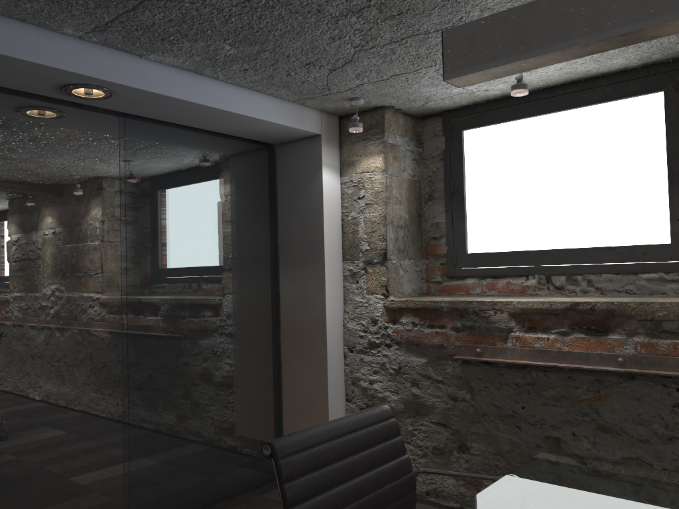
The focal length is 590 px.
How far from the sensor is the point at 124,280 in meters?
2.82

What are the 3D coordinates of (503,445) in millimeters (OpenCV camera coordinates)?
(776, 901, 2779)

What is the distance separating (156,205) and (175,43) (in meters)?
0.88

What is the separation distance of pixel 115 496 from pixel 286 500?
72.0 inches

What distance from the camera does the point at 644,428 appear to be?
2406 mm

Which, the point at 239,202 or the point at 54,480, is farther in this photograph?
the point at 239,202

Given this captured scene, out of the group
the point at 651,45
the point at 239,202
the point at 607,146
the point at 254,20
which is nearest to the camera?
the point at 254,20

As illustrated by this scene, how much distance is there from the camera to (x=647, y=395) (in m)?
2.40

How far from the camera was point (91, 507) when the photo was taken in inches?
104

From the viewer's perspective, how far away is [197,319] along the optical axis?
10.2ft

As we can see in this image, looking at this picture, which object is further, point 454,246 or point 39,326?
point 454,246

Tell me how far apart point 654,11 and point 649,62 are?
6.45ft

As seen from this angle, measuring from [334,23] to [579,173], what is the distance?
1.52m

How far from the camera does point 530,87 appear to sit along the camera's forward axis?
303 cm

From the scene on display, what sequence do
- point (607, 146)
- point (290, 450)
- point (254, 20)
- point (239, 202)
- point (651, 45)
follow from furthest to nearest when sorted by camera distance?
1. point (239, 202)
2. point (607, 146)
3. point (651, 45)
4. point (254, 20)
5. point (290, 450)

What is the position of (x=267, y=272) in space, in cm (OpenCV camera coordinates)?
(-43, 11, 350)

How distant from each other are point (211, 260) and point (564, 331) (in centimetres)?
182

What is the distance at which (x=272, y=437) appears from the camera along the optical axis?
3473 millimetres

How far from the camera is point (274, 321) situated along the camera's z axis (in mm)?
3532

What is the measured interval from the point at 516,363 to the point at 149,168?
6.56 feet

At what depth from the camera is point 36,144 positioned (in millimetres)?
2535

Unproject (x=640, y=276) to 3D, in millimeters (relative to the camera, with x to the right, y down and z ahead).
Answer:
(1415, 101, 2761)

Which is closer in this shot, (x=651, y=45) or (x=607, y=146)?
(x=651, y=45)
